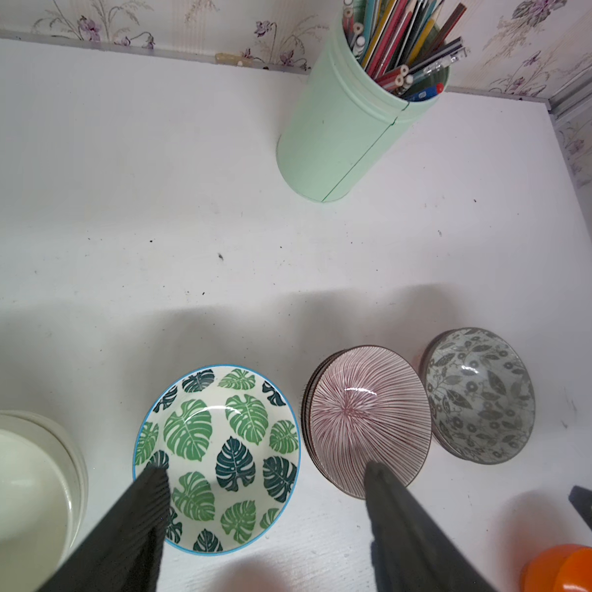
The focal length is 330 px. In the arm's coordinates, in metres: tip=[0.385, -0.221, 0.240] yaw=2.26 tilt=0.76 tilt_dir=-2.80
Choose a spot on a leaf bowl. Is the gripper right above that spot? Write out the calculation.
Leaf bowl: at (205, 425)
Where the gripper would land: (194, 413)
Offset right in the image: about 0.010 m
Offset up in the image: about -0.010 m
Image right, in the arm's axes = (cos(yaw), sin(yaw)) = (cos(2.26), sin(2.26)) = (-0.636, 0.772)
Image up, in the arm's axes = (-sin(yaw), cos(yaw)) = (-0.772, -0.636)
Move = offset right * image right + offset up * image up = 0.010 * (-0.636, 0.772) + (-0.010) * (-0.772, -0.636) = (0.001, 0.014) m
Goal = tip + move = (0.385, -0.221) + (0.001, 0.014) = (0.386, -0.207) m
Distance to move = sqrt(0.001^2 + 0.014^2) = 0.014 m
Lined up (within 0.02 m)? 0.014 < 0.02, so yes
